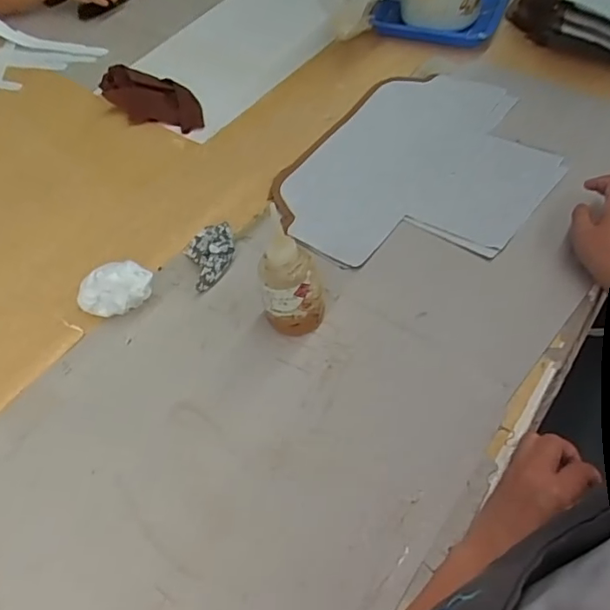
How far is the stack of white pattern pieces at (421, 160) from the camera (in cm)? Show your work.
Opposite edges: (291, 173), (566, 173)
Actual size ≈ 37.1 cm
Size in the image = 566 − 291 = 275 px
Focal length ≈ 540 px
Distance = focal length × actual size / size in the image = 540 × 37.1 / 275 = 72.9 cm
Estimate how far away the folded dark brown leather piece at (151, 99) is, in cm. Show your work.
Opposite edges: (99, 85), (204, 118)
Actual size ≈ 18.1 cm
Size in the image = √((204 − 99)² + (118 − 85)²) = 110 px
Distance = focal length × actual size / size in the image = 540 × 18.1 / 110 = 88.9 cm
